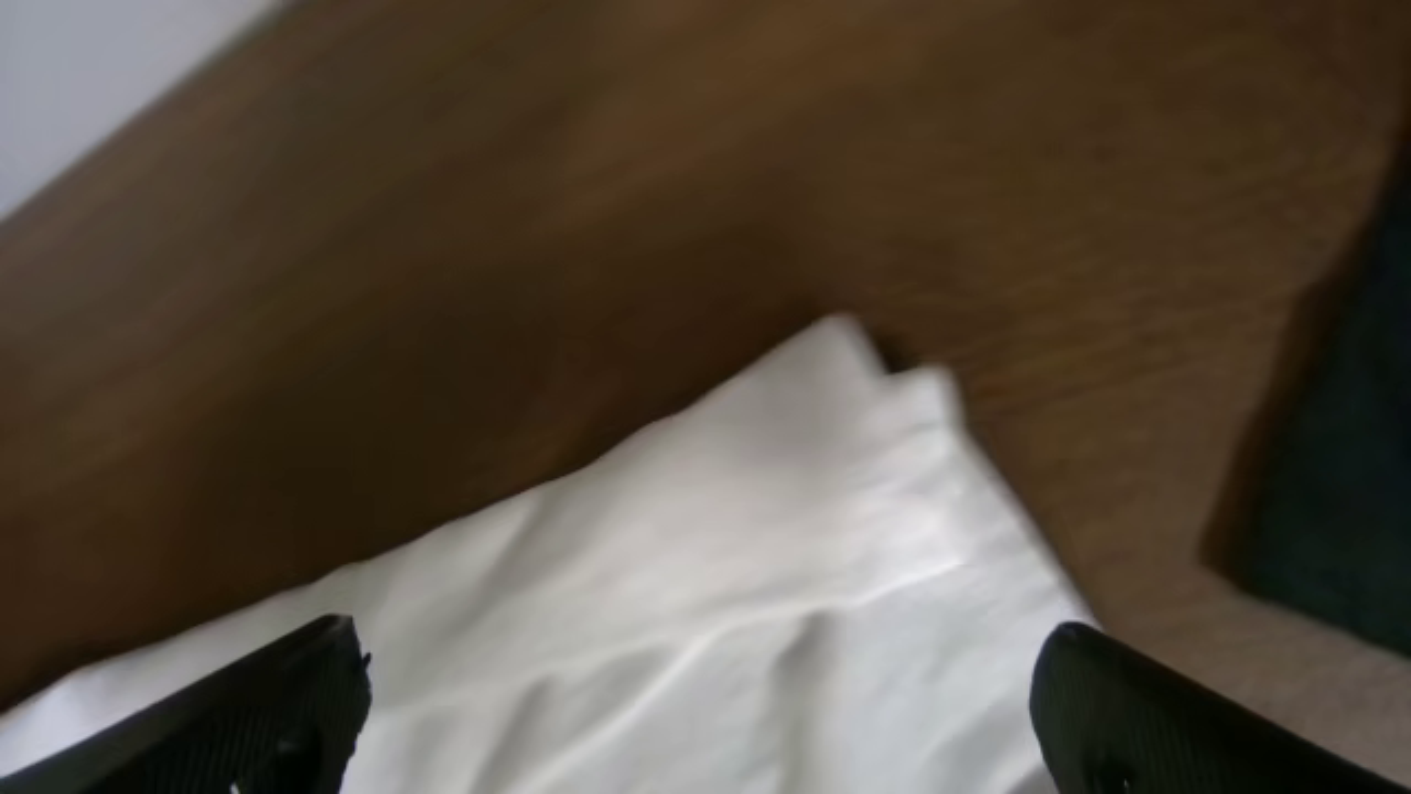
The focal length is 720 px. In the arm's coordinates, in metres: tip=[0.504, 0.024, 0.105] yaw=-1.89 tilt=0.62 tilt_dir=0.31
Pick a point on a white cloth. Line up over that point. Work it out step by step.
White cloth: at (746, 614)
Spot straight below the gripper: (856, 544)
Error right in the image: about -0.033 m
Error up in the image: about -0.022 m
Image right, in the arm's axes = (cos(yaw), sin(yaw)) = (cos(-1.89), sin(-1.89)) = (-0.314, -0.949)
Image up, in the arm's axes = (-sin(yaw), cos(yaw)) = (0.949, -0.314)
Move = error right * image right + error up * image up = -0.033 * (-0.314, -0.949) + (-0.022) * (0.949, -0.314) = (-0.011, 0.038) m
New position = tip + move = (0.504, 0.024) + (-0.011, 0.038) = (0.493, 0.062) m
Length of the move = sqrt((-0.011)^2 + 0.038^2) = 0.040 m
Lined up to begin with (within 0.02 m)? 0.040 >= 0.02, so no
